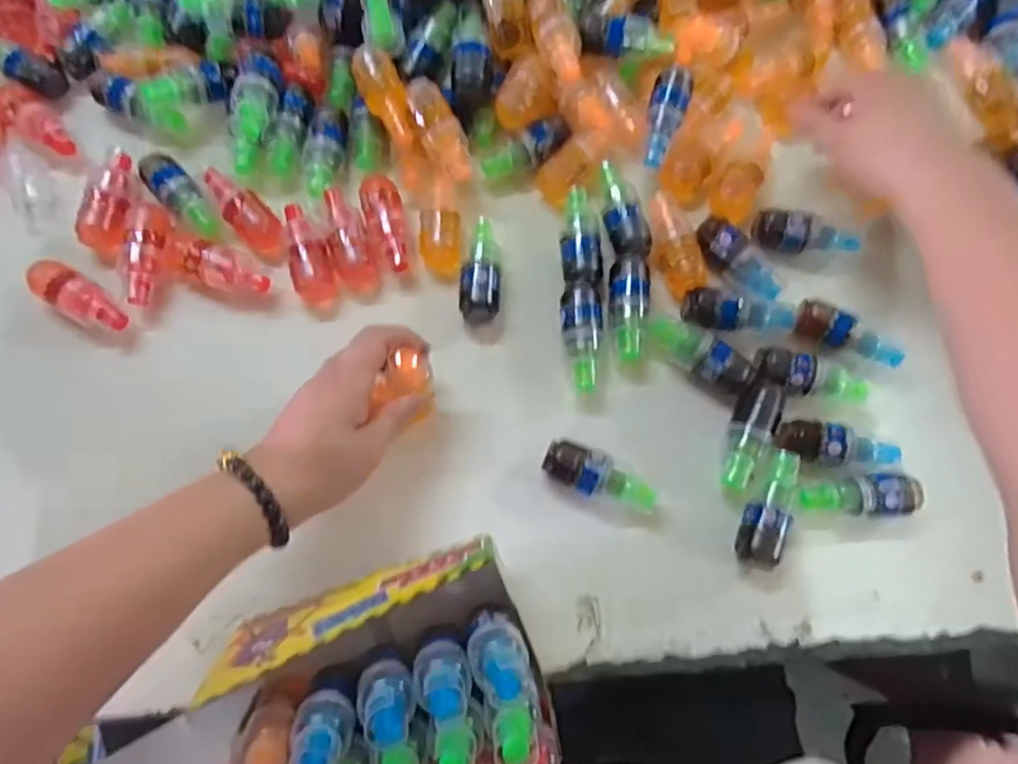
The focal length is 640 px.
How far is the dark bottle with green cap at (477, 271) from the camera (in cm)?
47.0
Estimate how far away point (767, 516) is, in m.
0.413
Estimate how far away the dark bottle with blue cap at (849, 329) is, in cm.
45.9
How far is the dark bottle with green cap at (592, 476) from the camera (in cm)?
42.8
